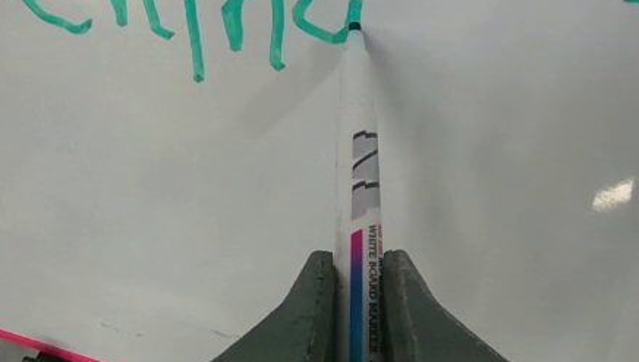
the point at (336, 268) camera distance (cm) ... 13.0
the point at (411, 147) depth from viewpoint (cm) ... 18.7
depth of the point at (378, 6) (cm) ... 16.4
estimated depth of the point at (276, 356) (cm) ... 8.6
